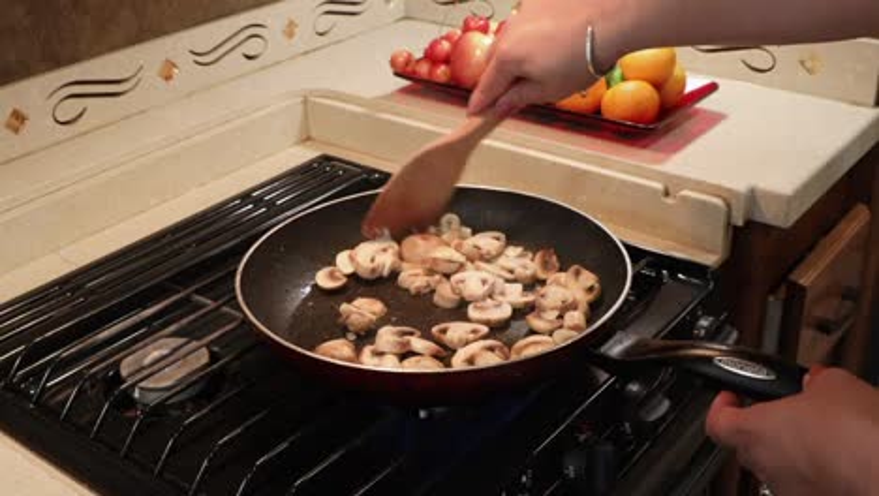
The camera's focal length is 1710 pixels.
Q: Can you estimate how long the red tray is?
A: Approx. 0.31 meters.
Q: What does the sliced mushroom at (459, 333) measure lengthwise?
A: Approx. 0.04 meters.
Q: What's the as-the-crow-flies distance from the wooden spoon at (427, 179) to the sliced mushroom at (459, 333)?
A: Approx. 0.13 meters.
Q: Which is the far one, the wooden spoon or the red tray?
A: The red tray.
